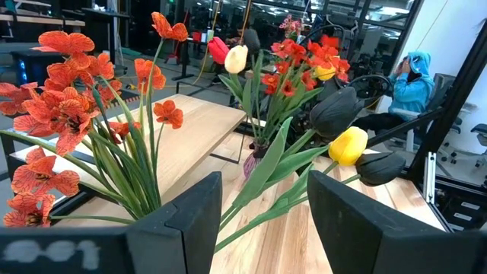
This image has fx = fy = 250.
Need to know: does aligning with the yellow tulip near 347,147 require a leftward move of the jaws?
No
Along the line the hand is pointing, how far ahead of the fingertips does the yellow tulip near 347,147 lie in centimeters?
Approximately 15.4 centimeters
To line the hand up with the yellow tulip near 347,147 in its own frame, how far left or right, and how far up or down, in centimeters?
10.2 centimeters right, 4.5 centimeters down
